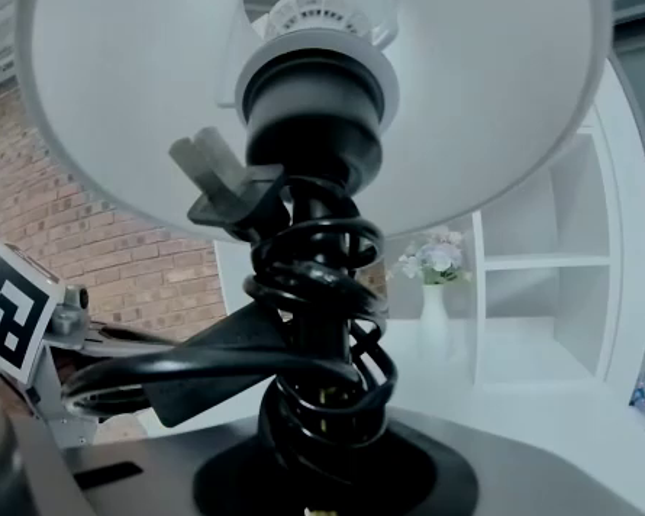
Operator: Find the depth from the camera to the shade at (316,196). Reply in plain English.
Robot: The distance between the lens and the shade at (316,196) is 9.0cm.
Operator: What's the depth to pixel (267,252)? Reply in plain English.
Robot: In camera coordinates, pixel (267,252) has a depth of 8.8cm.
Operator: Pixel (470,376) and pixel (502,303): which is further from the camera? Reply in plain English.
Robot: Comparing pixel (502,303) and pixel (470,376), the more distant object is pixel (502,303).
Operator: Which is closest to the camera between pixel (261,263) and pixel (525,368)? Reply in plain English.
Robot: In the comparison between pixel (261,263) and pixel (525,368), the closer to the camera is pixel (261,263).
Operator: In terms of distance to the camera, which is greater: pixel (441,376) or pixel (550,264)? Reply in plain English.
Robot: Of pixel (441,376) and pixel (550,264), the more distant from the viewpoint is pixel (441,376).
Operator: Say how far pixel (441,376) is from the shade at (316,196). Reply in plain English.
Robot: From pixel (441,376) to the shade at (316,196) it is 49.7cm.
